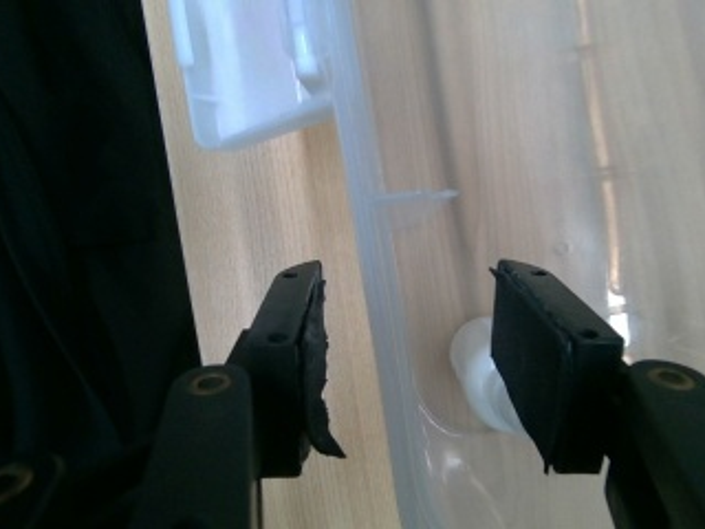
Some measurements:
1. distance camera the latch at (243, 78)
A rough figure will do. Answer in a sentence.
From the viewpoint of this photo, the latch at (243, 78) is 132mm away.
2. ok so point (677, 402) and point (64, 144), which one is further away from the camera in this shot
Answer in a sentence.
In this photo, of point (677, 402) and point (64, 144), the more distant one is point (64, 144).
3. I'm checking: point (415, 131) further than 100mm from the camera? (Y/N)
Y
